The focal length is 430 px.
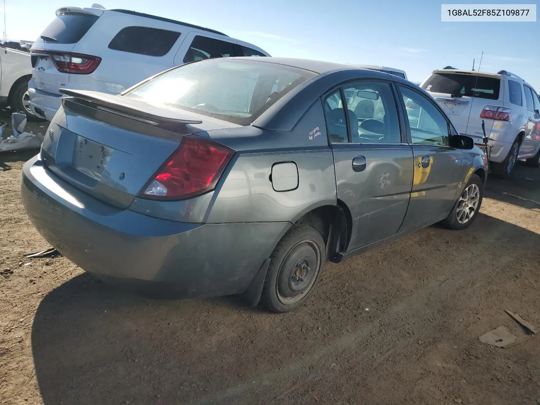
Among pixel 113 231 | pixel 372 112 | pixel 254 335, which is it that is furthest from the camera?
pixel 372 112

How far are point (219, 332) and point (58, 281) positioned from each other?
1.21 m

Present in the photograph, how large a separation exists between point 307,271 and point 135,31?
195 inches

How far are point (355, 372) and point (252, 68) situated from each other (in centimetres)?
213

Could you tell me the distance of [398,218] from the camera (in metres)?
3.53

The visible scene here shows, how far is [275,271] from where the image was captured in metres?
2.66

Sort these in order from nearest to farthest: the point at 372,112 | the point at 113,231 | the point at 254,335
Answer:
the point at 113,231, the point at 254,335, the point at 372,112

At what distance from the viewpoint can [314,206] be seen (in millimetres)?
2652

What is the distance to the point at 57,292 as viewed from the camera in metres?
2.86

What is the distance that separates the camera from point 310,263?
9.66ft

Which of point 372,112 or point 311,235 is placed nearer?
point 311,235

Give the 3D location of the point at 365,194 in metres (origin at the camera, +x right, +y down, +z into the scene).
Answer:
(0.66, -0.05, 3.03)

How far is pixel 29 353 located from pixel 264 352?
49.5 inches

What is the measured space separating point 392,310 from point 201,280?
154cm

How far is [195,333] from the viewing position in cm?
262

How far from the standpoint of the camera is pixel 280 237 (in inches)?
99.6

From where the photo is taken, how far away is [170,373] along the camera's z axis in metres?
2.27

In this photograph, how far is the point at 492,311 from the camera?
325cm

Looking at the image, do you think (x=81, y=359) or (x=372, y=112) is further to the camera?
(x=372, y=112)

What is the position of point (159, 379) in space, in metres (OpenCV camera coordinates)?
(-0.56, 0.90, 2.21)

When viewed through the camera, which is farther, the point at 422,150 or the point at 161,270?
the point at 422,150

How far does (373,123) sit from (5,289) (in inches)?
111

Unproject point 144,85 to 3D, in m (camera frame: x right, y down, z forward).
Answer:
(-0.96, -0.90, 3.33)
